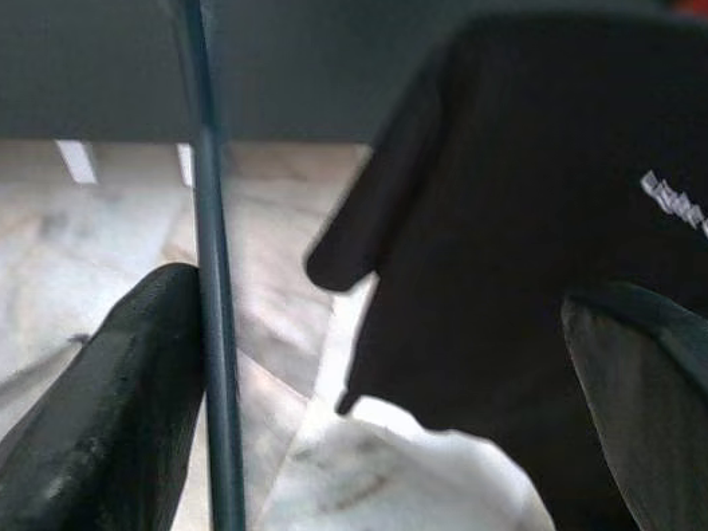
Of the pair pixel column 689, row 376 and pixel column 448, row 184, the one farther out is pixel column 448, row 184.
From the viewpoint of this photo, pixel column 549, row 67 is twenty-six centimetres away.
Pixel column 602, row 349 sits nine centimetres from the camera.
Measured in 3D, the distance from pixel column 689, row 376 to pixel column 602, row 349 is two centimetres.
